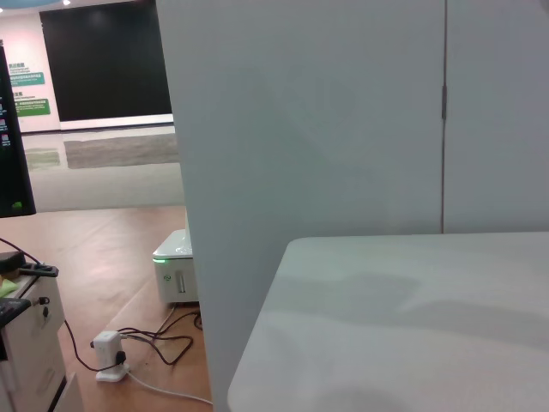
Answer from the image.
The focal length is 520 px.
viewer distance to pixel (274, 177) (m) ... 0.770
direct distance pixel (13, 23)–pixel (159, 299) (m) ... 6.032
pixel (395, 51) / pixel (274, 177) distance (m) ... 0.242
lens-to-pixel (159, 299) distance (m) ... 2.376
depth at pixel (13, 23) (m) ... 6.831
